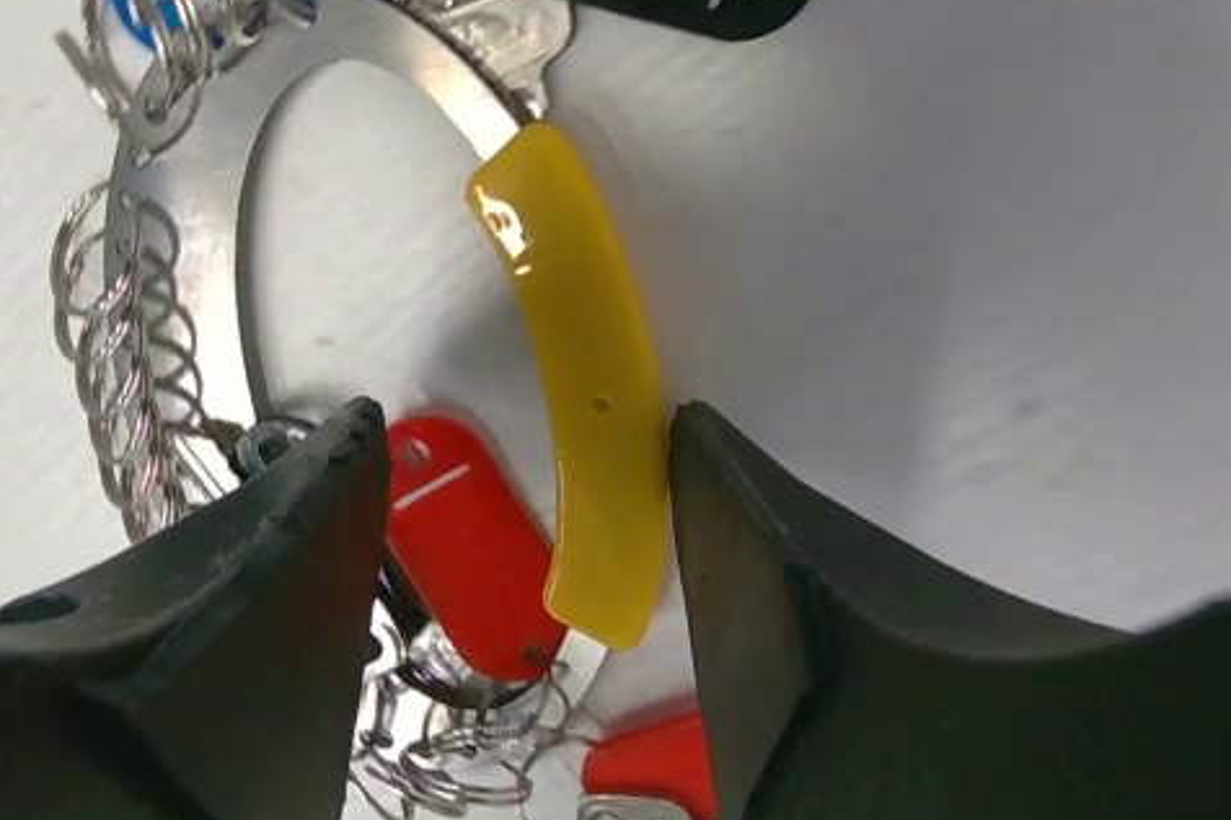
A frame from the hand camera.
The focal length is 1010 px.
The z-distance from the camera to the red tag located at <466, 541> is 162 mm.
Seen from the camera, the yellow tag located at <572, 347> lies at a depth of 143 mm.
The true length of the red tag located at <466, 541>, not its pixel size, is 49 mm.
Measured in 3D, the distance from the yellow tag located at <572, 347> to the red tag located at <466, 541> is 40 mm.
